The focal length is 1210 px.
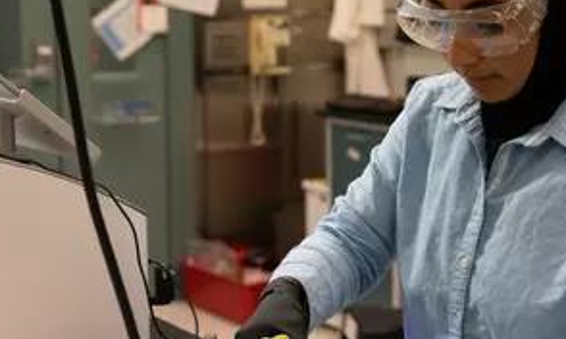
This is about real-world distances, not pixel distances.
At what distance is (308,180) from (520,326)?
12.8ft

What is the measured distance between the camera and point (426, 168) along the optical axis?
71.4 inches

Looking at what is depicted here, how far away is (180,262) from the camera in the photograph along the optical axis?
17.6ft

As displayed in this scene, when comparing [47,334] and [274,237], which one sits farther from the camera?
[274,237]

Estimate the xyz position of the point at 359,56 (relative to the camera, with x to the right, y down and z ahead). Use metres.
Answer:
(0.32, -0.47, 5.08)

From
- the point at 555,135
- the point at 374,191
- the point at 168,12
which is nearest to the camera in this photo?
the point at 555,135

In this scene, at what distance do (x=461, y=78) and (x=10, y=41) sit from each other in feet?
11.6

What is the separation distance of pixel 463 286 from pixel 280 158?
393cm

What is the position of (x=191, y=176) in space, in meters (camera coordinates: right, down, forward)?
(-0.41, 0.03, 5.37)

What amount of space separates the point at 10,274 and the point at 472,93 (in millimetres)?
701

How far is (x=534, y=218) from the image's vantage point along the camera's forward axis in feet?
5.22

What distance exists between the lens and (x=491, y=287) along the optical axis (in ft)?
5.29

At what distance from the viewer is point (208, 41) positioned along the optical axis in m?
5.39

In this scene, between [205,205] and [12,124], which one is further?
[205,205]

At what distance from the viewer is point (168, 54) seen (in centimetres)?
526

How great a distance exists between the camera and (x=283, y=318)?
1.61m

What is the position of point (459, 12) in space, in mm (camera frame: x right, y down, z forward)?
(227, -202, 1575)

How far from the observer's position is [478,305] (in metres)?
1.63

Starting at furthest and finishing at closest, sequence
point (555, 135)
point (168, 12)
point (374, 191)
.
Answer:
1. point (168, 12)
2. point (374, 191)
3. point (555, 135)

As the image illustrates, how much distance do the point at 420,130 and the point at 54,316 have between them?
1.99 feet

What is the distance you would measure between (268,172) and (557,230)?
402 centimetres

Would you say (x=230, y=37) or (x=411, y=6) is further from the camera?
(x=230, y=37)

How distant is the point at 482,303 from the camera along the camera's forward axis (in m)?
1.63
